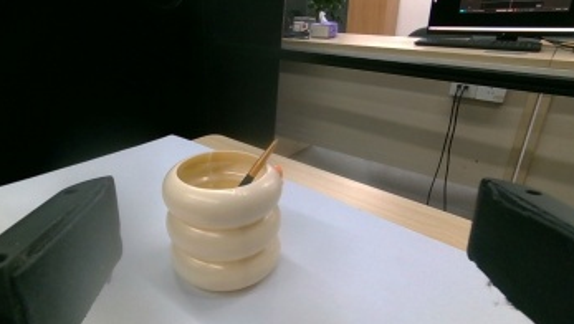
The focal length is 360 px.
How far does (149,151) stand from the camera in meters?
0.593

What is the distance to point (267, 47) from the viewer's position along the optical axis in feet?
4.377

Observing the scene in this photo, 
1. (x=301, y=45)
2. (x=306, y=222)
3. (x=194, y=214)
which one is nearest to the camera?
(x=194, y=214)

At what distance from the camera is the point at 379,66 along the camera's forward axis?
113.0 centimetres

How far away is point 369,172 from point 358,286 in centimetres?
138.2

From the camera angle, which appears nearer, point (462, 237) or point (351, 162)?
point (462, 237)

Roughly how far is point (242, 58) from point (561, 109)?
3.439 feet

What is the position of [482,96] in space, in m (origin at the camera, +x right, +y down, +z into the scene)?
(0.668, -0.224, 1.284)

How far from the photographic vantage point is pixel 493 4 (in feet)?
4.906

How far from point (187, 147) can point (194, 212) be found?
361 millimetres

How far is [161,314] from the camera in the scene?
28.0cm

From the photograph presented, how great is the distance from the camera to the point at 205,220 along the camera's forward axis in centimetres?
26.9

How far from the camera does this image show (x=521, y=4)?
1441 millimetres

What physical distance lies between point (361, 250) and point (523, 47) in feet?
4.602

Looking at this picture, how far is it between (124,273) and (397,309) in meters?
0.241

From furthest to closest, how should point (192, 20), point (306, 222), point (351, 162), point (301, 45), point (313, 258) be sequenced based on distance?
point (351, 162) > point (301, 45) > point (192, 20) > point (306, 222) > point (313, 258)

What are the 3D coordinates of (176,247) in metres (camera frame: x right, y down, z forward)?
(-0.098, 0.075, 0.309)

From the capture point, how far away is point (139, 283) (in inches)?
12.22

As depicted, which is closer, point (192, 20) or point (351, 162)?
point (192, 20)

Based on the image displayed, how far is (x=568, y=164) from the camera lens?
123.1cm

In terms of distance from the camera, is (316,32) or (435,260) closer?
(435,260)

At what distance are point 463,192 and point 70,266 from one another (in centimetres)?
157.2

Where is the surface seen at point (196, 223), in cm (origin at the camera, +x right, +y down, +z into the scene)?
(-7.1, 4.8, 27.5)
